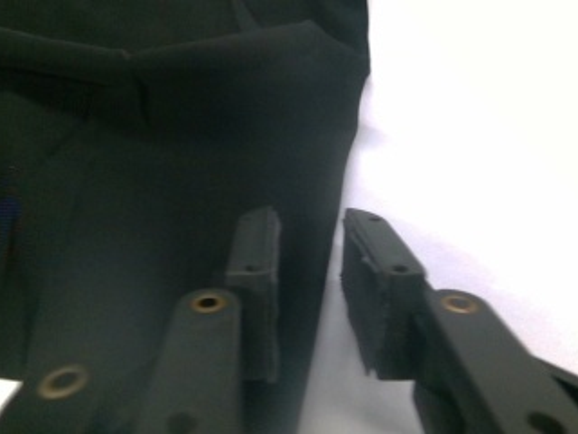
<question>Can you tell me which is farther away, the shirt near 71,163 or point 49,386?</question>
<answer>the shirt near 71,163</answer>
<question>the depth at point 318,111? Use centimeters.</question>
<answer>approximately 15.6 centimeters</answer>
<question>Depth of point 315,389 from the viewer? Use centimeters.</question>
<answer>approximately 10.5 centimeters</answer>
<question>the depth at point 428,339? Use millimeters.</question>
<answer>approximately 67 millimeters</answer>
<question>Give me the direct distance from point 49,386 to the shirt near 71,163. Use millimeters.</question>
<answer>approximately 110 millimeters</answer>
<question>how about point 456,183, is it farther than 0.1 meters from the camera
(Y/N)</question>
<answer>Y</answer>
